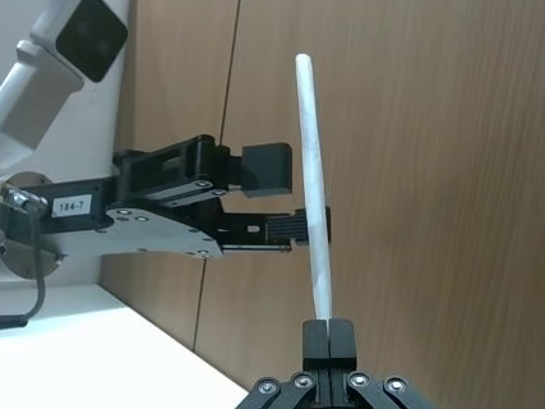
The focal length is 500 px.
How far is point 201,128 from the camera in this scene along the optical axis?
76.8 centimetres

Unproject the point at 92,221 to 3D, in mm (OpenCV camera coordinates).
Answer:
(-79, 8, 224)

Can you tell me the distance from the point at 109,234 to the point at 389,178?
0.340 m

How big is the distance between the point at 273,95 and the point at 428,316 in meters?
0.335

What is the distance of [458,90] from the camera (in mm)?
452

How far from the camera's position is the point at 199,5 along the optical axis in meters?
0.774

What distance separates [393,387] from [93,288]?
3.140ft

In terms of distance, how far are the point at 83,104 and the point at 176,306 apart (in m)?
0.422

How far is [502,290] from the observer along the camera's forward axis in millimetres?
419

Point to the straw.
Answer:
(314,191)

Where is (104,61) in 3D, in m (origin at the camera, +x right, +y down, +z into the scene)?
(-0.101, -0.085, 0.306)

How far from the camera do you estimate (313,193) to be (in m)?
0.181

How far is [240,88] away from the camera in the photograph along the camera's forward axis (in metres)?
0.696

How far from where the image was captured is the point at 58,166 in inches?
37.38

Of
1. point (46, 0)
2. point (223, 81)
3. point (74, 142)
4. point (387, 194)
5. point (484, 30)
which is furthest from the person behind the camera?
point (74, 142)

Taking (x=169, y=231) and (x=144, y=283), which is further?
(x=144, y=283)

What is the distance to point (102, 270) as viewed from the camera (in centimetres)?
103.9
